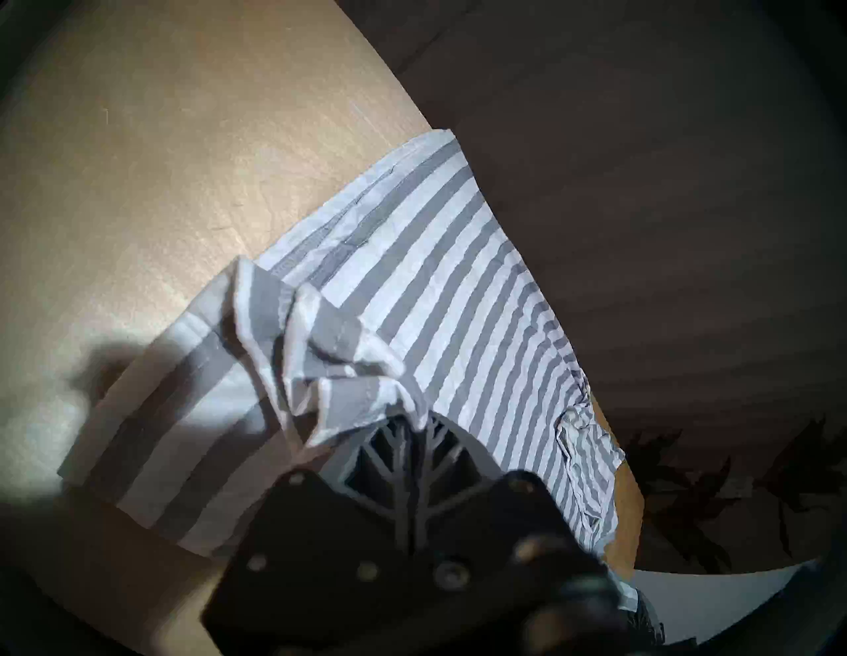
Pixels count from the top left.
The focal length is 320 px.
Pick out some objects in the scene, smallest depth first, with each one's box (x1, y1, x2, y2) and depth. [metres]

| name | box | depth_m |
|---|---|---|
| dark leafy plant | [646, 457, 738, 574] | 1.007 |
| dark leafy plant | [625, 431, 691, 497] | 1.171 |

